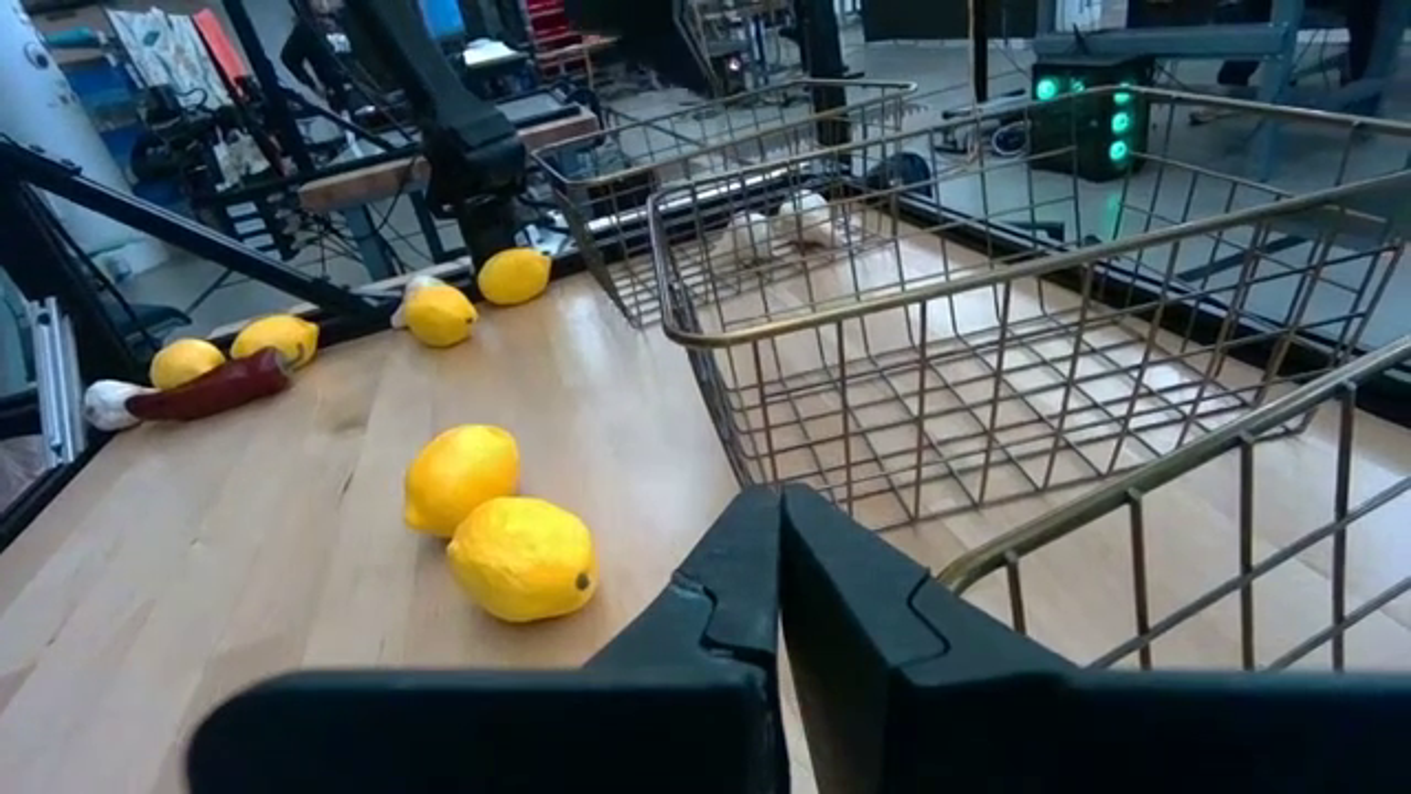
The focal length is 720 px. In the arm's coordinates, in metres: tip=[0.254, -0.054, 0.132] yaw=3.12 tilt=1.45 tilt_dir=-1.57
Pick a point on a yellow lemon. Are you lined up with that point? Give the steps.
Yellow lemon: pixel (521, 559)
Where the gripper would land if lowered vertically: below the image
Error right in the image ≈ -0.105 m
Error up in the image ≈ 0.135 m
Image right, in the arm's axes = (cos(yaw), sin(yaw)) = (cos(3.12), sin(3.12)) = (-1.000, 0.022)
Image up, in the arm's axes = (-sin(yaw), cos(yaw)) = (-0.022, -1.000)
Move = error right · image right + error up · image up = -0.105 · (-1.000, 0.022) + 0.135 · (-0.022, -1.000) = (0.102, -0.137) m
New position = tip + move = (0.254, -0.054) + (0.102, -0.137) = (0.356, -0.191) m
Length of the move = √(0.102² + (-0.137)²) = 0.171 m
Lined up (within 0.02 m)? 0.171 ≥ 0.02, so no
